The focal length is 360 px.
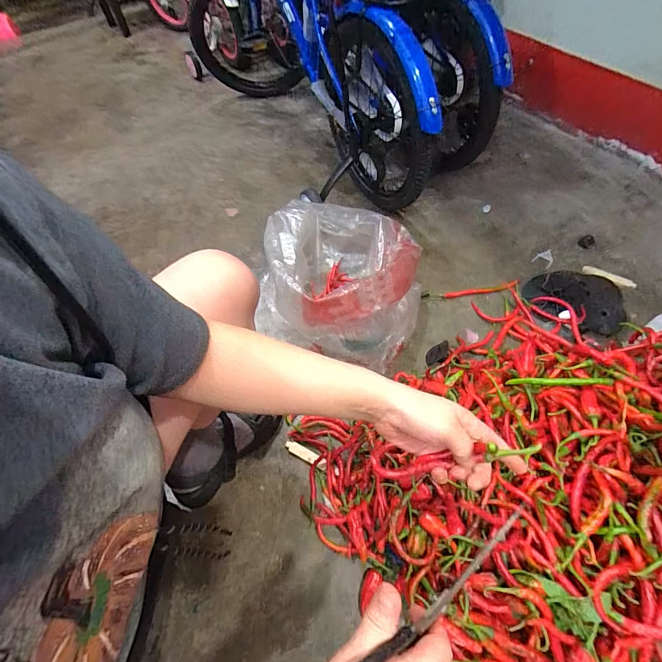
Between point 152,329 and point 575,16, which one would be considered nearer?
point 152,329

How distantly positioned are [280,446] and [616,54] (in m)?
1.456

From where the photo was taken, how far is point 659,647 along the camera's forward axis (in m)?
0.409

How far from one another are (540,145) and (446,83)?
39.2cm

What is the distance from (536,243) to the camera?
954 mm

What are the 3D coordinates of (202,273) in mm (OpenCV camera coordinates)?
(-145, -64, 408)

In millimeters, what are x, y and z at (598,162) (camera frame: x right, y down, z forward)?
(821, -518, 1114)

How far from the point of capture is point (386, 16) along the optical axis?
0.677 m

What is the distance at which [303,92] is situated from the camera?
1.424 meters

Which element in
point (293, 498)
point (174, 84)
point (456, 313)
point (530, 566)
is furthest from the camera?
point (174, 84)

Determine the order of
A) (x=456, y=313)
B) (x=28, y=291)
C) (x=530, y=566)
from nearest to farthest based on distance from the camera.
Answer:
1. (x=28, y=291)
2. (x=530, y=566)
3. (x=456, y=313)

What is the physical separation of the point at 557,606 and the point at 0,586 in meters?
0.529

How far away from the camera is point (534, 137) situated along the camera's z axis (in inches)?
47.12

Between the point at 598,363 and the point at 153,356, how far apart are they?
0.577 metres

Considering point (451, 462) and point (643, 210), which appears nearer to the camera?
point (451, 462)

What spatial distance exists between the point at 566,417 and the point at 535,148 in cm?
99.9

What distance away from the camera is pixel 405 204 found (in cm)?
100.2

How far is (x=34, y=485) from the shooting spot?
5.92 inches

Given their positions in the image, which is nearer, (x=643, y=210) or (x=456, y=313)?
(x=456, y=313)

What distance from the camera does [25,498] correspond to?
5.77 inches

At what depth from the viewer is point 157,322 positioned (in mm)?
258

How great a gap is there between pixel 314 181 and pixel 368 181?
0.199m

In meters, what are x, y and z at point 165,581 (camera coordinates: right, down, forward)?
(-0.278, 0.421, 0.609)
